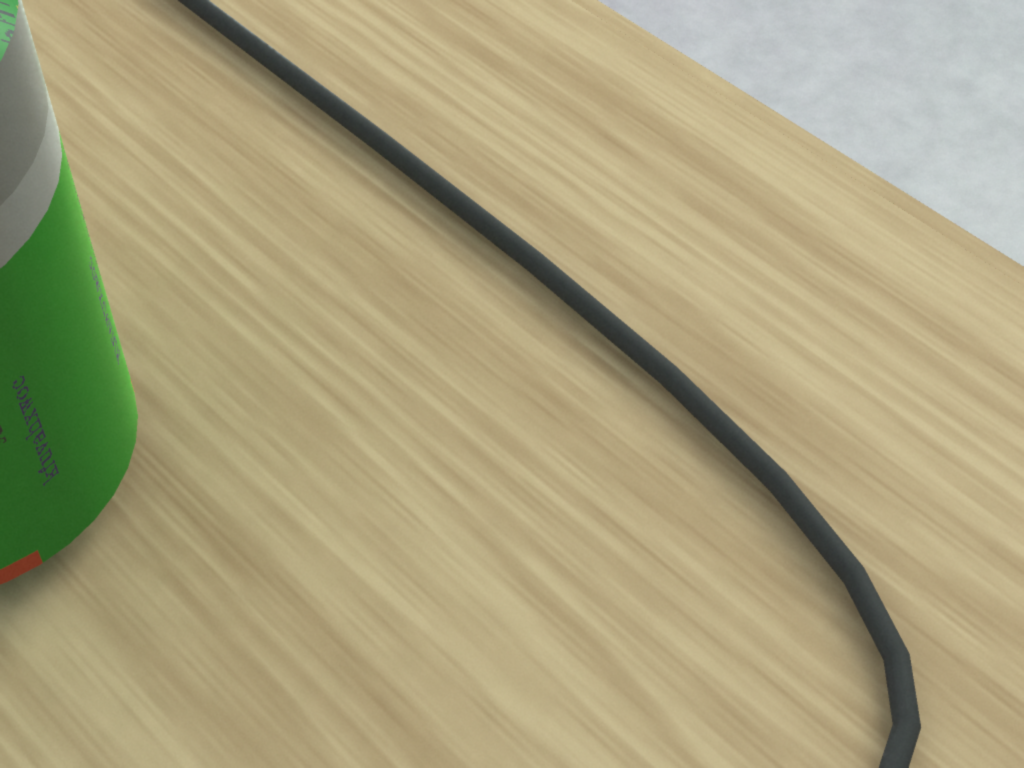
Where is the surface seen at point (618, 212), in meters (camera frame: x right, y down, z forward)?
(0.020, -0.032, 0.307)

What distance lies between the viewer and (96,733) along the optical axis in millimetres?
239

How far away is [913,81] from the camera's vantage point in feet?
8.892

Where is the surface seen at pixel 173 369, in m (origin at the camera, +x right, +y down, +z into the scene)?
(-0.058, -0.002, 0.283)

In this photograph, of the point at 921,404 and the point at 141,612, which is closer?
the point at 141,612

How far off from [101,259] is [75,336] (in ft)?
0.226

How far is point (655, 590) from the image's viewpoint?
254mm

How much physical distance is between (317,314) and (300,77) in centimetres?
6.0

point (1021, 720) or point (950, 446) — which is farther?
point (950, 446)

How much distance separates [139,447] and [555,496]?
0.226 ft

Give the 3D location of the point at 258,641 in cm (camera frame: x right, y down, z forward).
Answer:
(-3.8, 3.9, 24.9)

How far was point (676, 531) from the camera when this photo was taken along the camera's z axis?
26.1cm

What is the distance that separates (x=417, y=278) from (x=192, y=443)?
0.051 meters

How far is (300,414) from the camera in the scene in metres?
0.277

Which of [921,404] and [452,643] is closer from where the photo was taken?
[452,643]

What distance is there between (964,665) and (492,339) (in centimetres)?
9.6

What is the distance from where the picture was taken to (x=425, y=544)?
260mm

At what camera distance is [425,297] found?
29.4cm

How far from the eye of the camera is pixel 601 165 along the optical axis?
315mm

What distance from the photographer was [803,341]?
0.939 ft

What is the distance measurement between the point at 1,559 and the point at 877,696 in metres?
0.130
